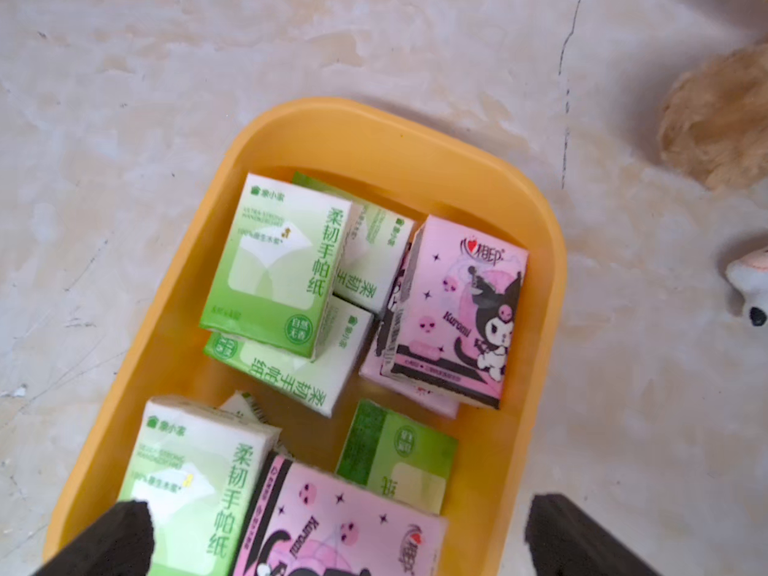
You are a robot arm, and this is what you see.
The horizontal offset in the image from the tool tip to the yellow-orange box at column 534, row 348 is 9 centimetres to the right.
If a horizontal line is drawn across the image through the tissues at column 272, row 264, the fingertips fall below it.
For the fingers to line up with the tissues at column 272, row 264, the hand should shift 3 centimetres to the left.
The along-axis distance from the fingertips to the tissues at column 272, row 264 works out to 12 centimetres.
